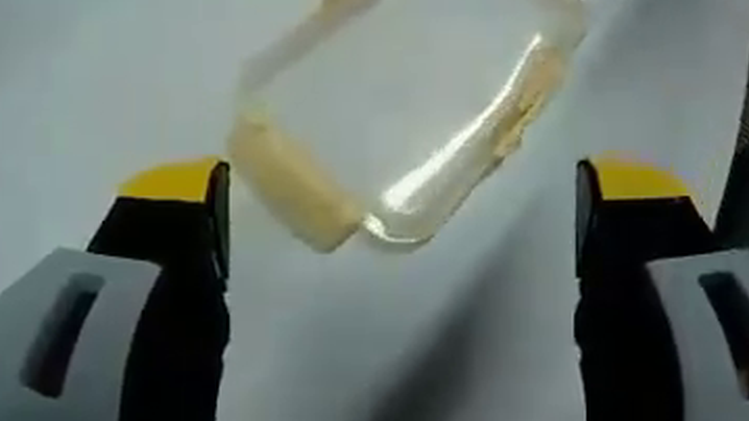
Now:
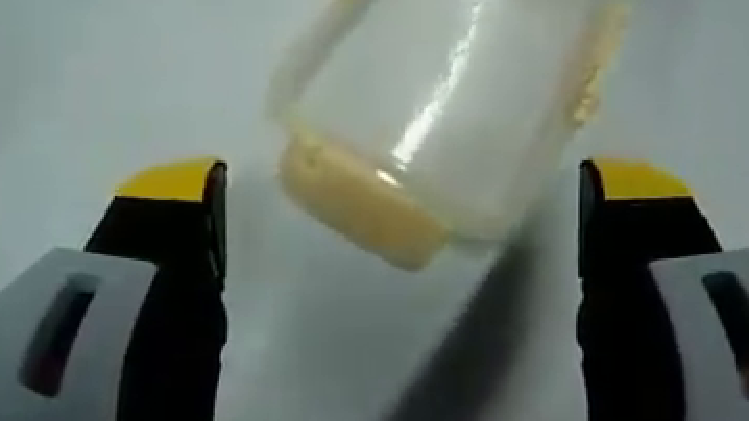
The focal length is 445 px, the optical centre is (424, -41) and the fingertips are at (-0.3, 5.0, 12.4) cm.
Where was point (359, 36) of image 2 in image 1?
[321, 53]
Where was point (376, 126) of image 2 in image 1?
[323, 127]
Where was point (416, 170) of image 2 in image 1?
[349, 170]
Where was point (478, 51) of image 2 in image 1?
[426, 81]
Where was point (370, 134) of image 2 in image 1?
[316, 133]
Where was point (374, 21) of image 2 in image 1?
[336, 44]
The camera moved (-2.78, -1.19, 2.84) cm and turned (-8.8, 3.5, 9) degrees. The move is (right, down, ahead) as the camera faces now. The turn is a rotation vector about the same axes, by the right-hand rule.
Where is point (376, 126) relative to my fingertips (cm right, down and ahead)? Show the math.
Match in image 1: (323, 127)
Lens distortion: too large to triangulate
Estimated depth ≈ 15.6 cm
Right of the camera ≈ -1.8 cm
Down from the camera ≈ 6.2 cm
From the fingertips = (right, down, depth) - fingertips = (-1.8, 6.2, 15.6) - (-0.3, 5.0, 12.4) = (-1.5, 1.2, 3.2) cm
Would closing now pinch that exact spot? no
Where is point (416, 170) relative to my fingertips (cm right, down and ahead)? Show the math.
Match in image 1: (349, 170)
Lens distortion: large, but it has little effect on this depth
With the camera's turn undone = (349, 170) rotated by (8.8, -3.5, -9) degrees = (353, 104)
Disparity in y = 104 - 170 = -66 px
Pixels from centre = 104 - (-41) = 145 px
Depth = (focal length × move down - pixels from centre × move ahead) / disparity = (445 × (-1.19) - 145 × 2.84) / (-66) = (-529.55 - 411.8) / (-66) = -941.35 / (-66) = 14.3 cm
Right of the camera ≈ -0.3 cm
Down from the camera ≈ 7.4 cm
From the fingertips = (right, down, depth) - fingertips = (-0.3, 7.4, 14.3) - (-0.3, 5.0, 12.4) = (0.0, 2.4, 1.9) cm
Would closing now pinch that exact spot? no
